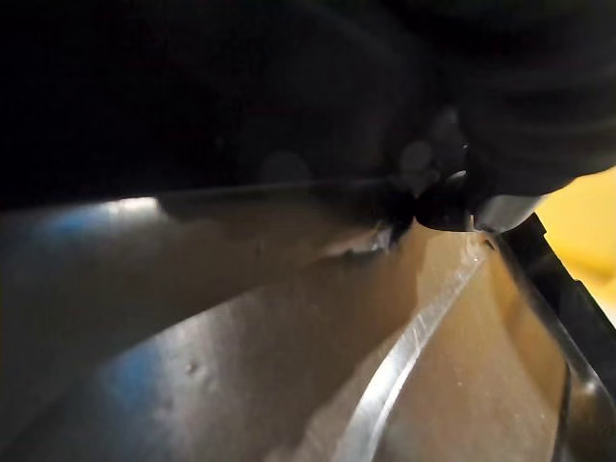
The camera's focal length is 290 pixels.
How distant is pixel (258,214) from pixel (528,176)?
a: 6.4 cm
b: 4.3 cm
a
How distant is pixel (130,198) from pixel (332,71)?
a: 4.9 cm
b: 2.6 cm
a
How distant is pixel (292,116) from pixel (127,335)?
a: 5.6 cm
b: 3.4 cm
a
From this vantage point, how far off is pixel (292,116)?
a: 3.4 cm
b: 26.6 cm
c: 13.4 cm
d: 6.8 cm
d
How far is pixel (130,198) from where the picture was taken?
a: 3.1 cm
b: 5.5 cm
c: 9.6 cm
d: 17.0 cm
b
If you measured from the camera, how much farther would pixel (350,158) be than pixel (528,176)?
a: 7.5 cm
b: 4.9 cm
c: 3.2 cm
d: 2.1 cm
d
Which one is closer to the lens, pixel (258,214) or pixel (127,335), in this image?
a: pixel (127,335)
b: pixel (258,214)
a
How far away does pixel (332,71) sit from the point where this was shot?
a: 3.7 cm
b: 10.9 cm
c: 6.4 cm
c
